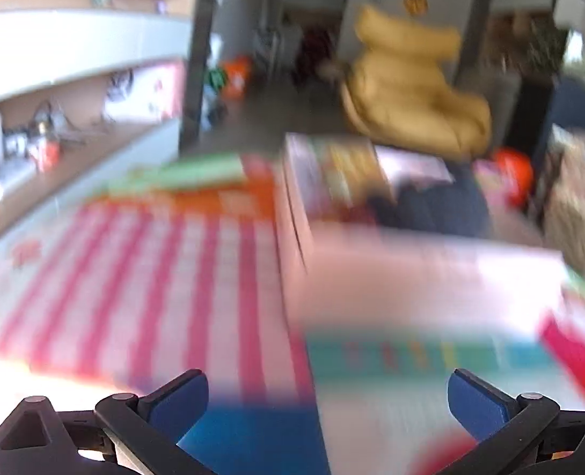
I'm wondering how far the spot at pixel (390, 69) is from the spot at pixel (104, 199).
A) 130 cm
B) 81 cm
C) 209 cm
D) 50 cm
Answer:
C) 209 cm
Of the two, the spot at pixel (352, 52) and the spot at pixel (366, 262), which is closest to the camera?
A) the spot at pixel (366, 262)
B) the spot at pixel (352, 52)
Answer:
A) the spot at pixel (366, 262)
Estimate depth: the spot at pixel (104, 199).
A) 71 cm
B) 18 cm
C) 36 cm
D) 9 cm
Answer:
C) 36 cm
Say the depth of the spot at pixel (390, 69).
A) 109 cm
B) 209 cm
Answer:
B) 209 cm
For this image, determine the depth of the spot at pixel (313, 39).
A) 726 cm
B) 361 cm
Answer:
B) 361 cm
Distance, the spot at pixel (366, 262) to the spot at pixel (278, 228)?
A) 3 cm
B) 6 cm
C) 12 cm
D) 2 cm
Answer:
C) 12 cm
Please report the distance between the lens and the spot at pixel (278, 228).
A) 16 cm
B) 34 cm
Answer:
B) 34 cm
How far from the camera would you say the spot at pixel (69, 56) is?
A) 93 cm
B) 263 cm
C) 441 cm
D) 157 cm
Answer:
A) 93 cm
